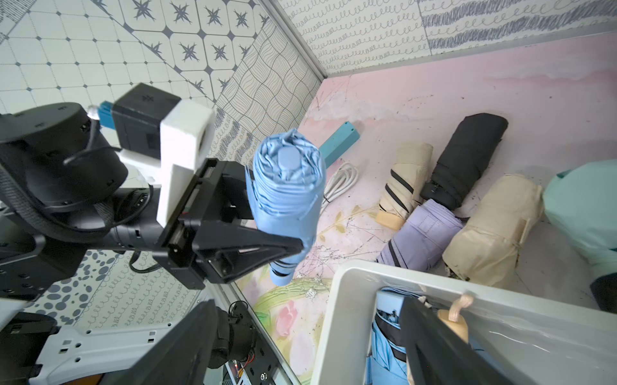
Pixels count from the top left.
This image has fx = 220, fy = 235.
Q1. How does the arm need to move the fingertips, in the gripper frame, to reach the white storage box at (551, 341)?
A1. That's 28 centimetres to the right, 16 centimetres down and 8 centimetres forward.

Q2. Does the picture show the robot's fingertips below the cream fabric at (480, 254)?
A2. Yes.

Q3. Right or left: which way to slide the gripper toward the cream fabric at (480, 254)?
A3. Right, that's it.

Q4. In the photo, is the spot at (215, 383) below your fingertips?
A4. Yes.

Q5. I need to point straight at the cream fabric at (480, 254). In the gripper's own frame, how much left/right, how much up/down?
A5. To line the gripper up with the cream fabric at (480, 254) in its own frame, it should move 21 centimetres to the right and 10 centimetres down.

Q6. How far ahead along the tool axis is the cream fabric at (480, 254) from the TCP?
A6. Roughly 14 centimetres ahead of the tips.

